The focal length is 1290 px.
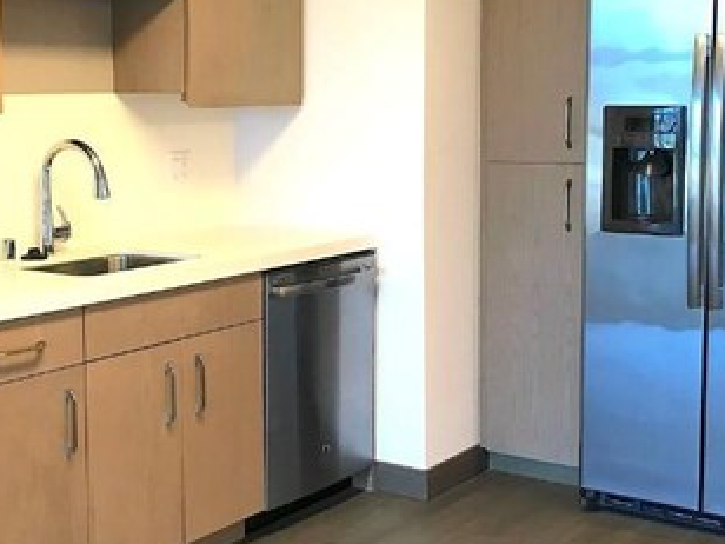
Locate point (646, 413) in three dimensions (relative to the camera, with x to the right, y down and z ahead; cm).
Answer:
(87, 44, 411)

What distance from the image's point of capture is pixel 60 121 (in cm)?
383

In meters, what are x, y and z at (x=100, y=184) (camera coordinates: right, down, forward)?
(-0.77, -0.25, 3.70)

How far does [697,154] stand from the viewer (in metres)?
3.88

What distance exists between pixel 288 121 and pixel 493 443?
4.44 ft

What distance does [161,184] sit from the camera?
4276mm

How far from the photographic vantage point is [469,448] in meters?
4.60

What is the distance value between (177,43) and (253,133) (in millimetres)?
762

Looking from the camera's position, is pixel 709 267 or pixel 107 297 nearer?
pixel 107 297

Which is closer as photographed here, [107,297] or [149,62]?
[107,297]

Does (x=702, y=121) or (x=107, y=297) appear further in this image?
(x=702, y=121)

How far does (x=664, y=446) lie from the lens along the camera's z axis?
13.4 ft

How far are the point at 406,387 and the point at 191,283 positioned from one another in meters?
1.08

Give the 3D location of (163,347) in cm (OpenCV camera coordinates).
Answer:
(-54, 21, 348)

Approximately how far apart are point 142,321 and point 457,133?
148 cm

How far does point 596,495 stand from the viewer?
14.0ft

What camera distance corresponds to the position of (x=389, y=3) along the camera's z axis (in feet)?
13.9

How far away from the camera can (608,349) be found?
4.15 m

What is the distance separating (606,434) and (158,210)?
162 cm

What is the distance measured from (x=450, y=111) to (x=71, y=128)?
1282 millimetres

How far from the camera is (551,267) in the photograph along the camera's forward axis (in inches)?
175
